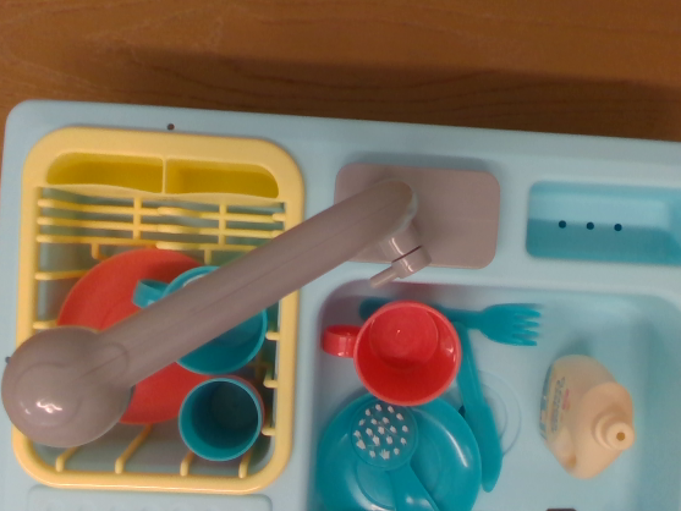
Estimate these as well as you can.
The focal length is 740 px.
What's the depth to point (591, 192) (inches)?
16.2
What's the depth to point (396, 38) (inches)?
19.4
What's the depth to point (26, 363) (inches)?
7.5
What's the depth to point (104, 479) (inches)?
14.8
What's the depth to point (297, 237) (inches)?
9.0
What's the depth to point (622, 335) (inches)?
17.7
